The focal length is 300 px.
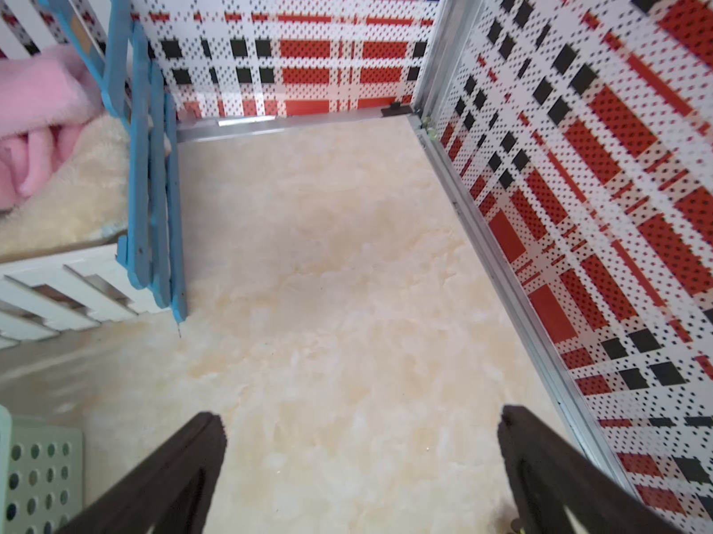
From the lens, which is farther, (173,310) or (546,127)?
(546,127)

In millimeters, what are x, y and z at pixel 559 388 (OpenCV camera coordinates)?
(239, 133, 355)

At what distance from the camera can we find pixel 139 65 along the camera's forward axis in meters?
0.302

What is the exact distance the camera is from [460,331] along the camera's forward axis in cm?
33.9

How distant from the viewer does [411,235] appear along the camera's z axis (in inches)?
15.26

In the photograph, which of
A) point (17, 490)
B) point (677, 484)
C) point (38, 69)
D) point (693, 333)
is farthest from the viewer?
point (677, 484)

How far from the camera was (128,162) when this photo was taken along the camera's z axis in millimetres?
260

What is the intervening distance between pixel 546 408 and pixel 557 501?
296mm

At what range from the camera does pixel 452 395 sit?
307 mm

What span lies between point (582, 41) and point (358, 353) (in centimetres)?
36.3

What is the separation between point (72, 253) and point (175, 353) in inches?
4.62

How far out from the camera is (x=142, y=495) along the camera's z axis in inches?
2.50

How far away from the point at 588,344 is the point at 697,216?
0.167m

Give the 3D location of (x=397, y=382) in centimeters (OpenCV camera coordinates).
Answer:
(4.2, 10.9, 30.4)

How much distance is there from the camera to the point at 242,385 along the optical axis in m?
0.282

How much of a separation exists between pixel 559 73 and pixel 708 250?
207 mm

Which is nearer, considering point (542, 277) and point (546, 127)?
point (546, 127)

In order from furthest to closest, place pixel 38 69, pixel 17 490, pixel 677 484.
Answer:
pixel 677 484 → pixel 38 69 → pixel 17 490

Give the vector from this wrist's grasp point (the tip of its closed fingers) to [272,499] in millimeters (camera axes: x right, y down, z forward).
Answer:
(-70, 130, 153)

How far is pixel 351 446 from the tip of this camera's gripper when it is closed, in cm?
20.6

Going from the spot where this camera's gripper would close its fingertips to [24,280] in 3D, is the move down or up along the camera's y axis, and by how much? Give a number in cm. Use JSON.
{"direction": "up", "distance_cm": 4.1}

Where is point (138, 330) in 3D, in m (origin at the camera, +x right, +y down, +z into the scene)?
(-0.211, 0.057, 0.290)

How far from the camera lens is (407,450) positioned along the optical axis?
0.279 m

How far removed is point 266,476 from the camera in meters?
0.255

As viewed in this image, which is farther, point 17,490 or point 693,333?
point 693,333

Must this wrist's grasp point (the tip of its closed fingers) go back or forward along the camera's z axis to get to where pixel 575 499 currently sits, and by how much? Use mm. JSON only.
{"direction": "back", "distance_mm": 30}

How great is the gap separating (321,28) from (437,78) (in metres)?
0.190
